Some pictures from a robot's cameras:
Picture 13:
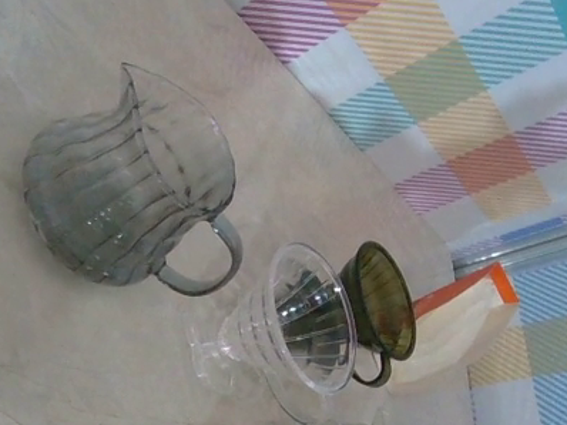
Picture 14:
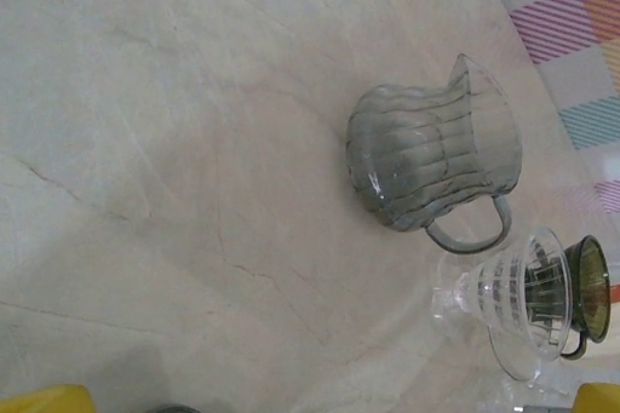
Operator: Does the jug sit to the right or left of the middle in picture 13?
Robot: left
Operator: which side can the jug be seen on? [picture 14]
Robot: right
